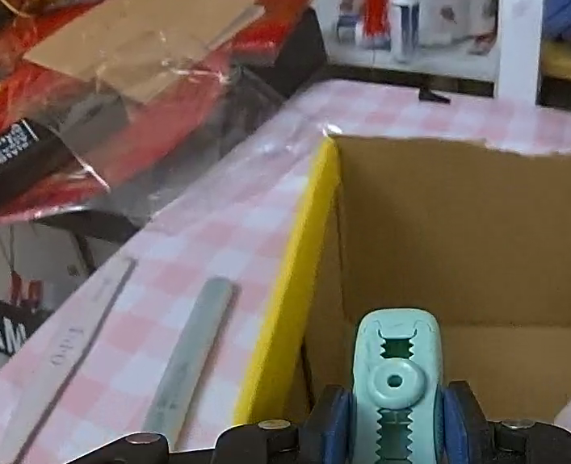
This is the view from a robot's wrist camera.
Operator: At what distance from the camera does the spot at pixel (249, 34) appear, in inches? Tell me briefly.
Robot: About 23 inches.
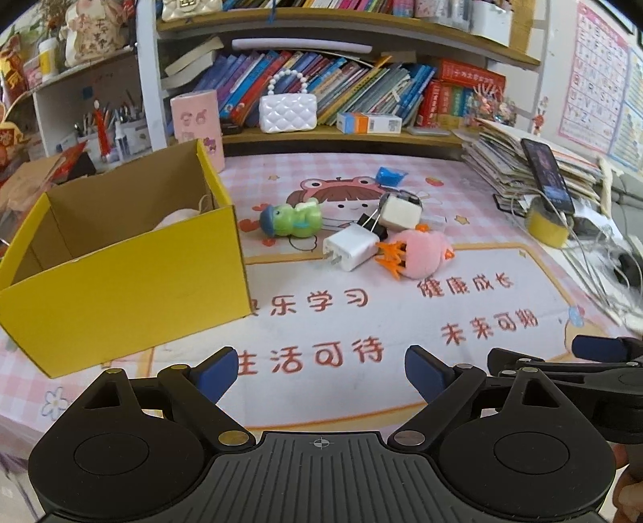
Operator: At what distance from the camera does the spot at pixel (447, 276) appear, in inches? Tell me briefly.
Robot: About 13 inches.
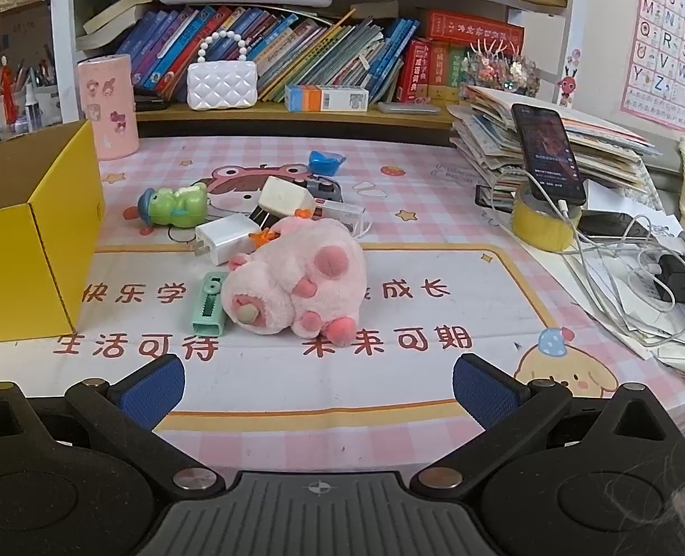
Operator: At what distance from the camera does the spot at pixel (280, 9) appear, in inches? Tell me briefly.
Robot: About 25 inches.
